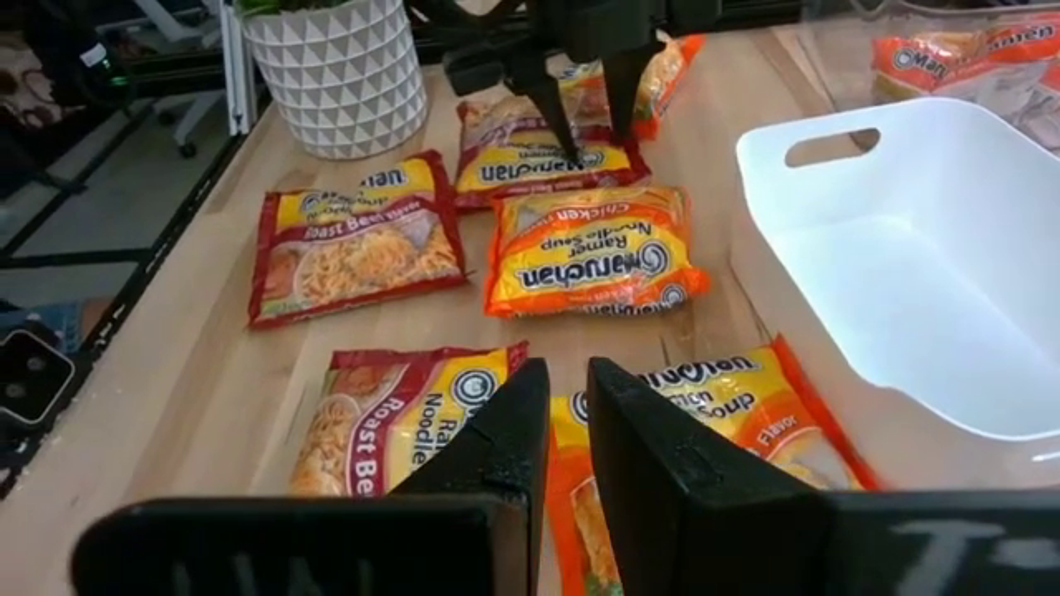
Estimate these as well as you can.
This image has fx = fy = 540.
Question: If something were placed exactly halfway between the red-and-yellow Maruchan packet @ (358, 247) and the orange packet @ (590, 245), would it appear to the right of the red-and-yellow Maruchan packet @ (358, 247)?
Answer: Yes.

Question: If the red-and-yellow Maruchan packet @ (358, 247) slides left in the image, does the sideways gap between it and the orange packet @ (590, 245) get smaller?
Answer: No.

